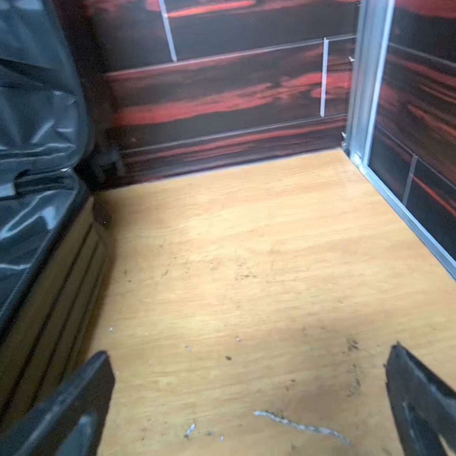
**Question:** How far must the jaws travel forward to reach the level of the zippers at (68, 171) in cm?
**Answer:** 22.8 centimetres.

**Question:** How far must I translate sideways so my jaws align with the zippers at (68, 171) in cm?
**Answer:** Left 18.9 centimetres.

